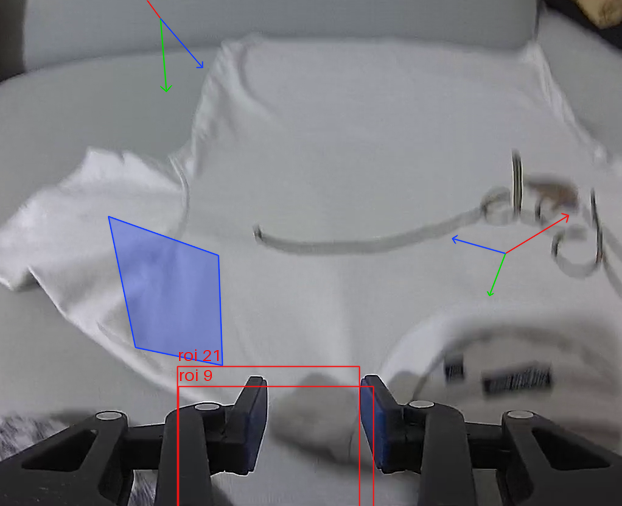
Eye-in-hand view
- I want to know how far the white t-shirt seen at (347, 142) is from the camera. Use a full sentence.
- From the lens, the white t-shirt seen at (347, 142) is about 0.369 metres away.
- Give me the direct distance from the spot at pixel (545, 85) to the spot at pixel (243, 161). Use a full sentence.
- As the crow flies, the spot at pixel (545, 85) to the spot at pixel (243, 161) is 0.404 metres.
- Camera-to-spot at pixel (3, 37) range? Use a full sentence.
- Measured from the camera, the spot at pixel (3, 37) is 0.545 metres away.
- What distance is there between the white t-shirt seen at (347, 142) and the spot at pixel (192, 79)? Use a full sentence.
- The direct distance between the white t-shirt seen at (347, 142) and the spot at pixel (192, 79) works out to 0.224 metres.
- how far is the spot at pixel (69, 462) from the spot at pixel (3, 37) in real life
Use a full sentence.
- As the crow flies, the spot at pixel (3, 37) to the spot at pixel (69, 462) is 0.755 metres.
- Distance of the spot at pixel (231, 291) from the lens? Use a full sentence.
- The spot at pixel (231, 291) is at a depth of 0.255 metres.
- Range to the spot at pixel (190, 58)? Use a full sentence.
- The estimated depth of the spot at pixel (190, 58) from the camera is 0.529 metres.
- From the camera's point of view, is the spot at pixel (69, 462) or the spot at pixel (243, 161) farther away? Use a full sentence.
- For the spot at pixel (243, 161) versus the spot at pixel (69, 462), the deeper object is the spot at pixel (243, 161).
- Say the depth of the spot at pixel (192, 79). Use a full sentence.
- The z-distance from the camera to the spot at pixel (192, 79) is 0.479 metres.
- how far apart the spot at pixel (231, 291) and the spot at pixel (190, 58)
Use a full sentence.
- A straight line from the spot at pixel (231, 291) to the spot at pixel (190, 58) would be 0.400 metres long.
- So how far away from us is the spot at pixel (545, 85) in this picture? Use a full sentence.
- The camera is separated from the spot at pixel (545, 85) by 0.496 metres.
